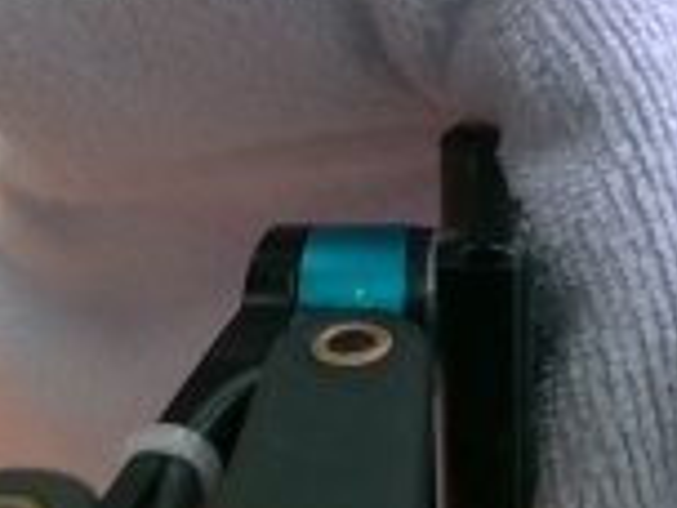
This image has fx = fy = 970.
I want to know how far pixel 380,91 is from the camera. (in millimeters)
96 mm

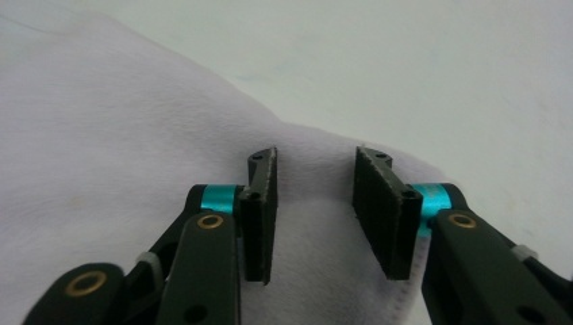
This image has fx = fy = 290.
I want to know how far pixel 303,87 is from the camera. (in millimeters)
165 mm

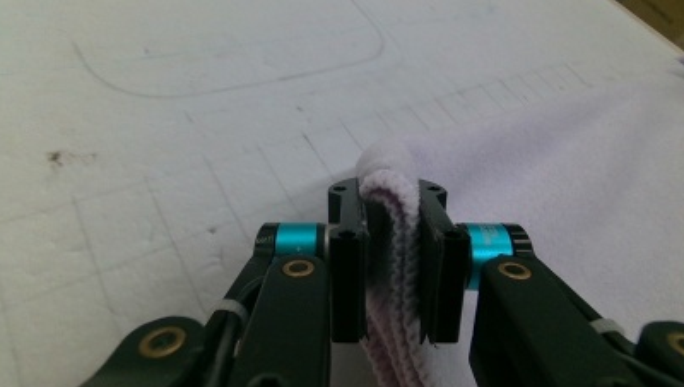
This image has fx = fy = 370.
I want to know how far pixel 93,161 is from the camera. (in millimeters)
117 mm

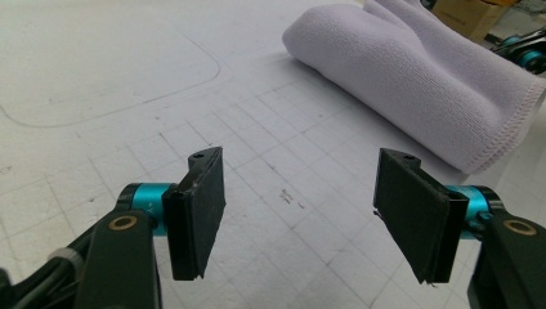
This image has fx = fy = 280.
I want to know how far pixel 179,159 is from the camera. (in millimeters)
159 mm

